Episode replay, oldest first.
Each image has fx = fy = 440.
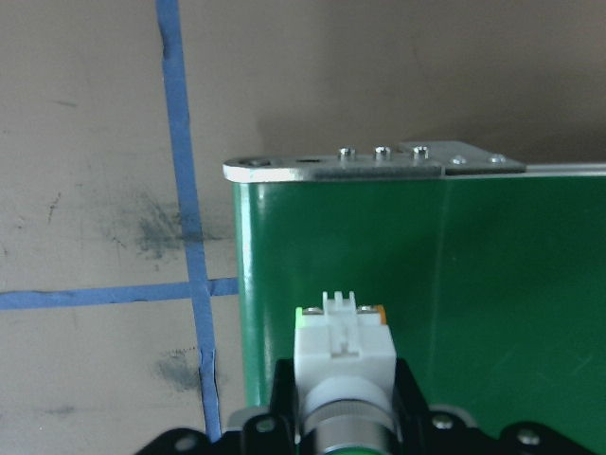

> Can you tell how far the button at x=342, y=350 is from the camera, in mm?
130 millimetres.
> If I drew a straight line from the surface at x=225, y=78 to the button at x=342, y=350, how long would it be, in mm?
149 millimetres.
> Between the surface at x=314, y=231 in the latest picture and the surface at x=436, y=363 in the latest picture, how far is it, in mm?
83 millimetres.
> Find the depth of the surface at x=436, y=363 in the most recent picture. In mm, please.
192 millimetres.
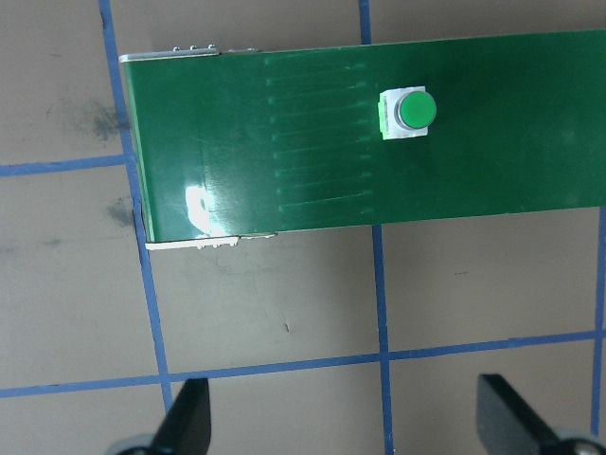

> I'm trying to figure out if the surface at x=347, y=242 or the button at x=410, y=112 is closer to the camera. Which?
The button at x=410, y=112.
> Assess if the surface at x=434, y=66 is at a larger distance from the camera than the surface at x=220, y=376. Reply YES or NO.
NO.
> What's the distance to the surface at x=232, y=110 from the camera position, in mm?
374 millimetres.
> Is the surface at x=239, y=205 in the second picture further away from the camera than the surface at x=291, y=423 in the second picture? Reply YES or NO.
NO.
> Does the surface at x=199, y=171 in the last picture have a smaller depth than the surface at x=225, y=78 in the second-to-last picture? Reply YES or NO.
NO.
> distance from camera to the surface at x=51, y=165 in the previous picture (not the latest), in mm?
223 millimetres.
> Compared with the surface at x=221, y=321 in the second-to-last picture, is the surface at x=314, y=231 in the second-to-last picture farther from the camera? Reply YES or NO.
NO.
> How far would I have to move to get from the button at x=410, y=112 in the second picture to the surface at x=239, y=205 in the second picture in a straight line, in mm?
164 millimetres.
